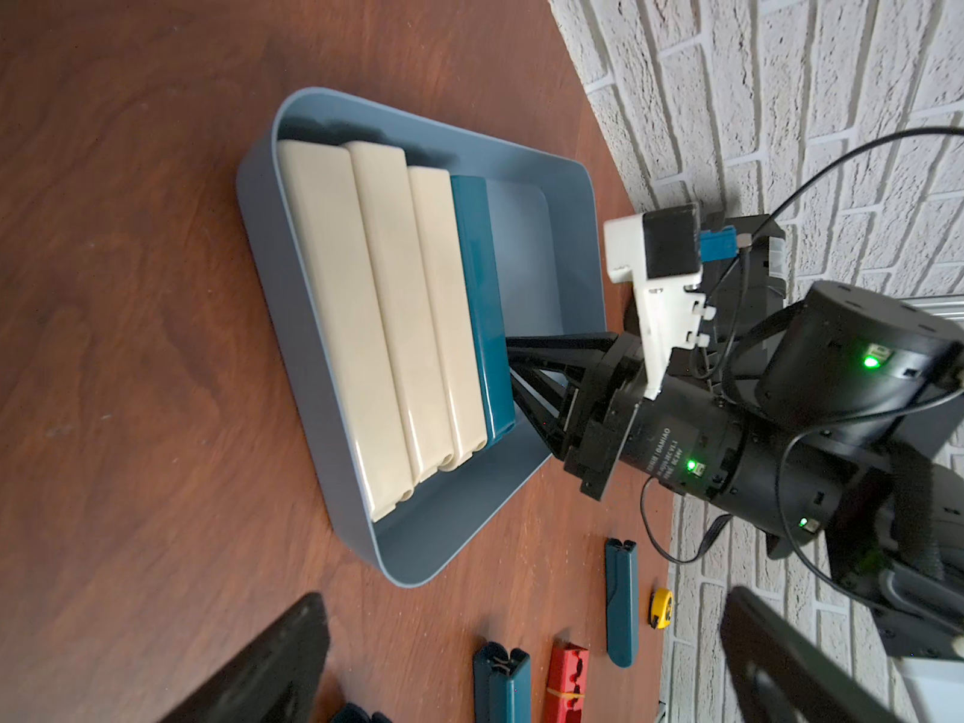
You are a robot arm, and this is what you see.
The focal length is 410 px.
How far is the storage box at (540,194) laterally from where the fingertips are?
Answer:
To be in line with the storage box, the fingertips should slide 0.8 centimeters to the right.
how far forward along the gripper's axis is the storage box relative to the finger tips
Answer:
Depth-wise, along the approach, the storage box lies in front of the fingers by 31.4 centimeters.
